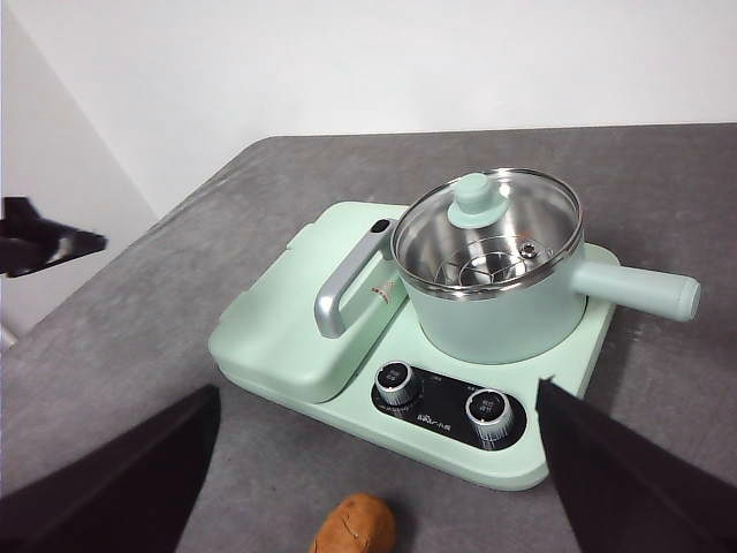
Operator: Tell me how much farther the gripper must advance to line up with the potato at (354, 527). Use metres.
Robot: 0.186 m
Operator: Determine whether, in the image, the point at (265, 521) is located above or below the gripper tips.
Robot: below
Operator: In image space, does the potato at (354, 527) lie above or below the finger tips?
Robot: below
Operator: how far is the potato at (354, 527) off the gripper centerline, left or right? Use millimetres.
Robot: 18 mm to the left
